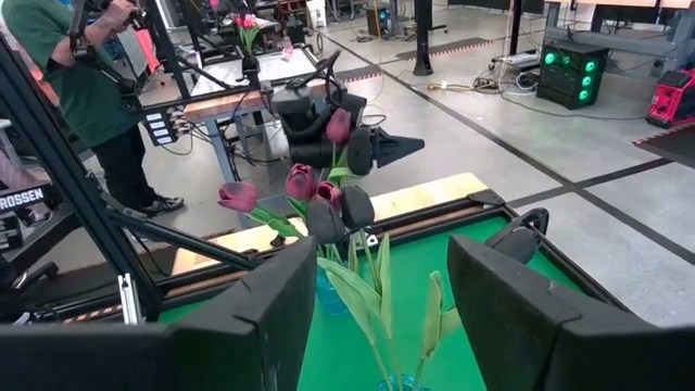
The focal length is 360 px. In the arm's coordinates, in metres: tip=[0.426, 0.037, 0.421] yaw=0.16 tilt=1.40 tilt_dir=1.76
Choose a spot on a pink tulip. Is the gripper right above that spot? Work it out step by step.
Pink tulip: at (339, 124)
Spot straight below the gripper: below the picture
Gap right in the picture: about -0.037 m
Gap up in the picture: about 0.403 m
Picture right, in the arm's axes = (cos(yaw), sin(yaw)) = (cos(0.16), sin(0.16)) = (0.987, 0.159)
Picture up, in the arm's axes = (-sin(yaw), cos(yaw)) = (-0.159, 0.987)
Move = gap right * picture right + gap up * picture up = -0.037 * (0.987, 0.159) + 0.403 * (-0.159, 0.987) = (-0.101, 0.392) m
Goal = tip + move = (0.426, 0.037) + (-0.101, 0.392) = (0.325, 0.429) m
Distance to move = sqrt((-0.101)^2 + 0.392^2) = 0.405 m
Lined up (within 0.02 m)? 0.405 >= 0.02, so no
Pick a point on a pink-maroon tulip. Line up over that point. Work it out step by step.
Pink-maroon tulip: at (300, 184)
Spot straight below the gripper: below the picture
Gap right in the picture: about -0.079 m
Gap up in the picture: about 0.253 m
Picture right, in the arm's axes = (cos(yaw), sin(yaw)) = (cos(0.16), sin(0.16)) = (0.987, 0.159)
Picture up, in the arm's axes = (-sin(yaw), cos(yaw)) = (-0.159, 0.987)
Move = gap right * picture right + gap up * picture up = -0.079 * (0.987, 0.159) + 0.253 * (-0.159, 0.987) = (-0.118, 0.237) m
Goal = tip + move = (0.426, 0.037) + (-0.118, 0.237) = (0.308, 0.274) m
Distance to move = sqrt((-0.118)^2 + 0.237^2) = 0.265 m
Lined up before the move (within 0.02 m)? 0.265 >= 0.02, so no
